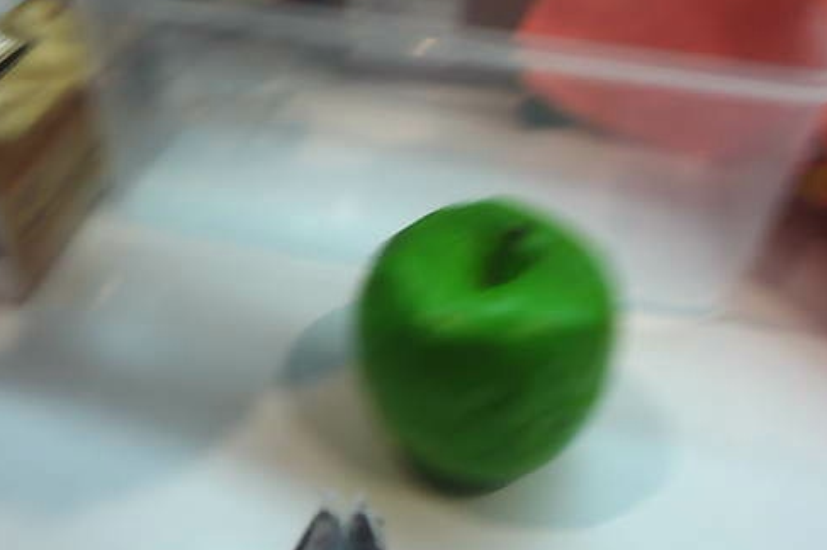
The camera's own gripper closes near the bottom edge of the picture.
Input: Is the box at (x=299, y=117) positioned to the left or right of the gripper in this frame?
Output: Left.
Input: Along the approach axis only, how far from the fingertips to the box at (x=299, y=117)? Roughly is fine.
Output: 0.21 meters.
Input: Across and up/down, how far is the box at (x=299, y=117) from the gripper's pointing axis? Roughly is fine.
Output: 0.04 meters left; 0.04 meters down.
